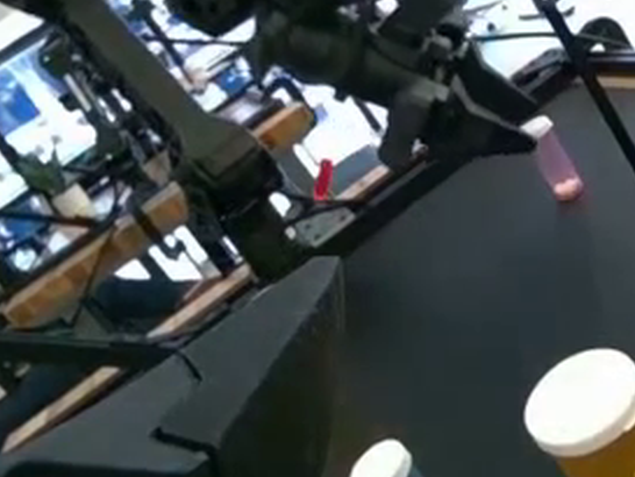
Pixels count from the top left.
<question>The point at (x=326, y=378) and the point at (x=403, y=33): which of them is farther from the lens?</question>
<answer>The point at (x=403, y=33).</answer>
<question>what is distance of the point at (x=424, y=385) to the camera</question>
<answer>45.2 cm.</answer>
<question>Not the pixel distance, the real one: how far is the point at (x=398, y=305) from the point at (x=326, y=378)?</question>
<answer>47.2 cm.</answer>
<question>Measure the straight-line distance from the point at (x=77, y=471) to the point at (x=403, y=33).</question>
<answer>49.2 cm.</answer>
<question>the depth at the point at (x=503, y=292)?</question>
<answer>48.6 cm.</answer>
<question>Report the depth difference of the point at (x=398, y=305) with respect to the point at (x=77, y=471).</question>
<answer>51.9 cm.</answer>
<question>please estimate depth for the point at (x=1, y=84)</question>
<answer>312.6 cm.</answer>
<question>Can you estimate how far the point at (x=503, y=292) is from the point at (x=1, y=84)?</question>
<answer>302.6 cm.</answer>
